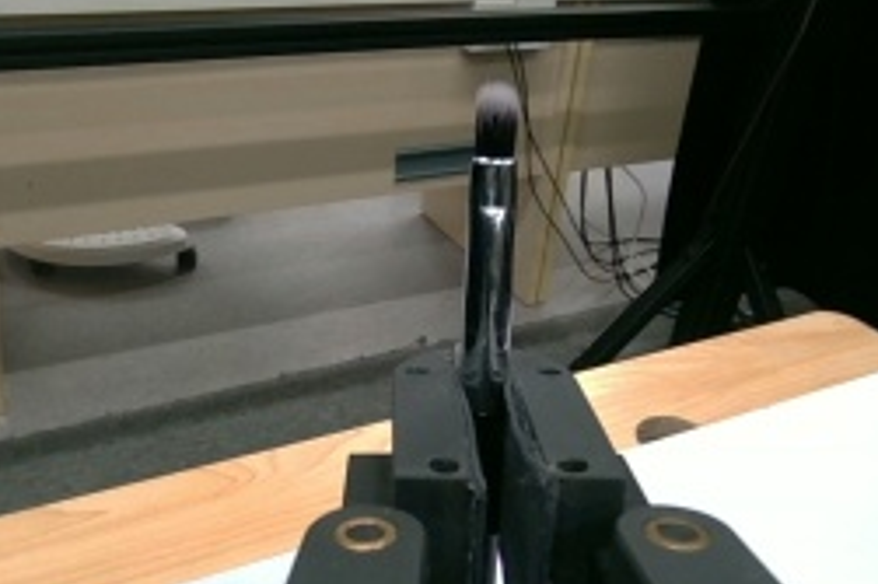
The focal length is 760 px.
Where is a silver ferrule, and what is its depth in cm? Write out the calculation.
Position in the image: (494, 169)
Opposite edges: (480, 414), (496, 159)
Apparent size = √((496 - 480)² + (414 - 159)²) = 256 px
Physical size ≈ 3.3 cm
Depth = focal length · physical size / apparent size = 760 · 3.3 / 256 = 9.8 cm
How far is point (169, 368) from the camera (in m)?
1.532
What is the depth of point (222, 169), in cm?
132.9
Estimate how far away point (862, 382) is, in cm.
49.8
